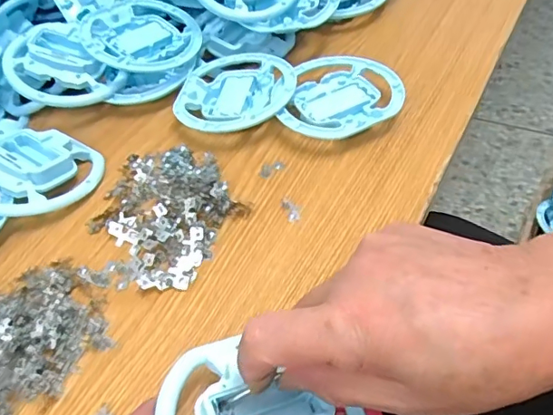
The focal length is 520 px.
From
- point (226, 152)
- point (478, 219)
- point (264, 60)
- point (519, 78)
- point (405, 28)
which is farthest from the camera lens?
point (519, 78)

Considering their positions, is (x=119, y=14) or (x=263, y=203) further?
(x=119, y=14)

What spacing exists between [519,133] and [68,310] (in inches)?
56.60

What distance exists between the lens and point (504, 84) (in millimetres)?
1593

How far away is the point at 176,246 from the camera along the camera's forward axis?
0.35m

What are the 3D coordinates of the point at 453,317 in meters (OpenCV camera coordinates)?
(0.068, 0.042, 0.200)

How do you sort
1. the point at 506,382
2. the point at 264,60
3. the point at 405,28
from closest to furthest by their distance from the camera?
the point at 506,382
the point at 264,60
the point at 405,28

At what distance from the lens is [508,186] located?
1355 millimetres

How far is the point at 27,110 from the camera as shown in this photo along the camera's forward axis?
0.48 m

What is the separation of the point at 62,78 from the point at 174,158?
0.437 ft

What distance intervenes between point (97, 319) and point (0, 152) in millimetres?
166

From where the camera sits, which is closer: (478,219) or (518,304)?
(518,304)

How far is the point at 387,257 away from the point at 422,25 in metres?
0.38

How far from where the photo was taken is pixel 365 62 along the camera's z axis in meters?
0.45

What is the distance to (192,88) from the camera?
459mm

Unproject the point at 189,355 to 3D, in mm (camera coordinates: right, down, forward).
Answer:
(-45, 76, 267)

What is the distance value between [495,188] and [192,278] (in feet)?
3.94

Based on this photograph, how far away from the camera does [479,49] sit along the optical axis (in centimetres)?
48.7

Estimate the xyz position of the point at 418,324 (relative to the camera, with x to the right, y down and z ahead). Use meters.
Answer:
(0.055, 0.045, 0.199)

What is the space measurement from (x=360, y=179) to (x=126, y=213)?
0.570ft

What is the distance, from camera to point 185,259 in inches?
13.47

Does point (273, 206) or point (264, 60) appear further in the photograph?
point (264, 60)

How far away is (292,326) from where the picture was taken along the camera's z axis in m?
0.21
